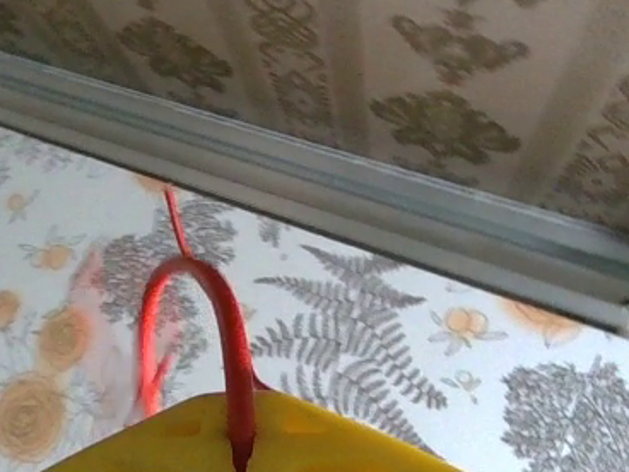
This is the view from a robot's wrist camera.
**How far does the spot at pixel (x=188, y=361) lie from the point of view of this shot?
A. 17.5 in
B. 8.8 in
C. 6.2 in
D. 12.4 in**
D

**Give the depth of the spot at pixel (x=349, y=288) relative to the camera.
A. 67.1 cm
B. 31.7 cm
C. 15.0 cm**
B

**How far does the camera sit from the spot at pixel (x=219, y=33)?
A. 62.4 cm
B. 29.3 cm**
B

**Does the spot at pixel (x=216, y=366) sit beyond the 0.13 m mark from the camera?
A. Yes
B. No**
A

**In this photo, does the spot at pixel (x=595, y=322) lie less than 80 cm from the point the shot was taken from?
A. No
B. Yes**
B

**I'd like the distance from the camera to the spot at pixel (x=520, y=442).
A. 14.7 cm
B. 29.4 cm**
B

